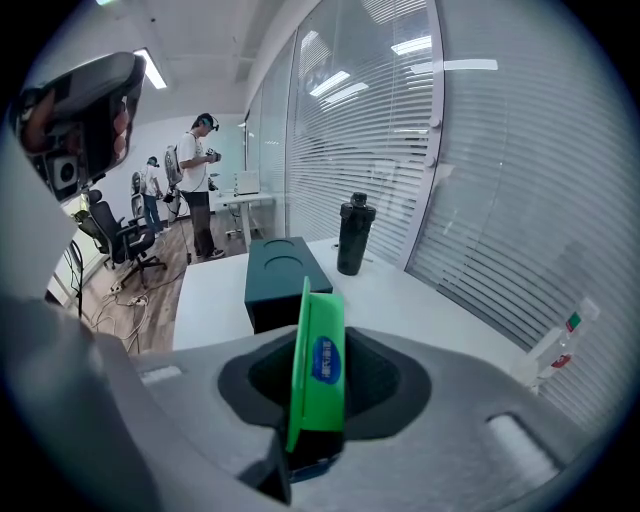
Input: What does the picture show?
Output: A gripper holds a green item with a blue label near a white table with a dark box and a black bottle, in an office where people stand in the background.
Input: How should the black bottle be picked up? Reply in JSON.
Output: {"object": "black bottle", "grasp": "around the middle of the body", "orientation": "keep upright", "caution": "lift slowly in case it holds liquid"}
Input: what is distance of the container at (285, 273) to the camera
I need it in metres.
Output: about 0.289 m
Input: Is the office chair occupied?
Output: No, it's empty.
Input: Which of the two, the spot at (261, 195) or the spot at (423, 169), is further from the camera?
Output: the spot at (261, 195)
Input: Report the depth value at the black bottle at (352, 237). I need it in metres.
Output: about 0.358 m
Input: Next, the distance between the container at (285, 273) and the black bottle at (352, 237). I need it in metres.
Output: about 0.178 m
